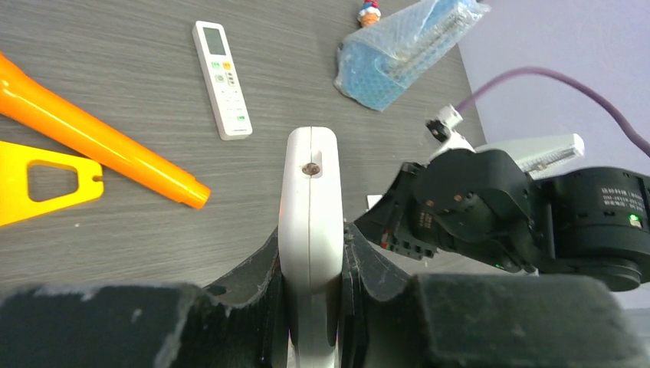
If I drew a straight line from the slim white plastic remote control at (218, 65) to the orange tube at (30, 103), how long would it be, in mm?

Straight line: 191 millimetres.

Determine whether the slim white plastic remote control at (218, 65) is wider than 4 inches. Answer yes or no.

No.

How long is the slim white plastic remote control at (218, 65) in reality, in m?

Roughly 0.154 metres at its longest.

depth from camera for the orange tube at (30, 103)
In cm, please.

Roughly 26.5 centimetres from the viewpoint.

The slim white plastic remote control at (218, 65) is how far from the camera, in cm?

Around 40.0 centimetres.

